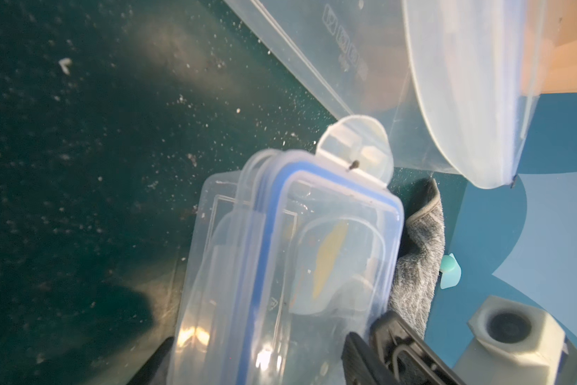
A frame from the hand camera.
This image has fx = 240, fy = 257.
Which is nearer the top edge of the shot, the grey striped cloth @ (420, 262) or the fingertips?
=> The grey striped cloth @ (420, 262).
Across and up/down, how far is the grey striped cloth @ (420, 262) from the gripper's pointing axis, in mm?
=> right 180 and down 84
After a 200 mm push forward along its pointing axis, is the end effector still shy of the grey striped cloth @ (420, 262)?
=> No.
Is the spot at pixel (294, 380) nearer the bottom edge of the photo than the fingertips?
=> Yes.
